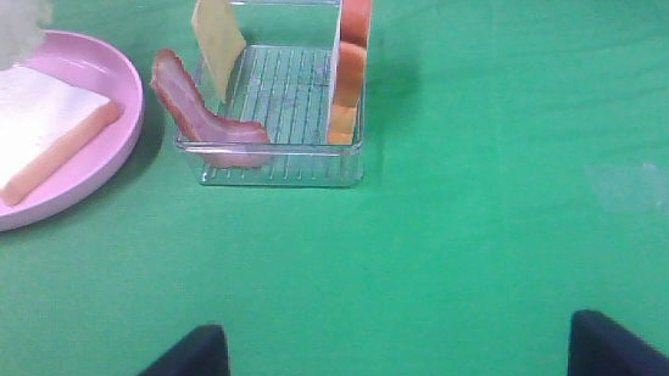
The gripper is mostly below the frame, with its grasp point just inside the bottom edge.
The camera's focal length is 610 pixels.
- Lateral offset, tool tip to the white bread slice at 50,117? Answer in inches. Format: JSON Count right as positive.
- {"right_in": -9.9}
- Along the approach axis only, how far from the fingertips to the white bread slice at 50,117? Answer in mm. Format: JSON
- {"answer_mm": 366}
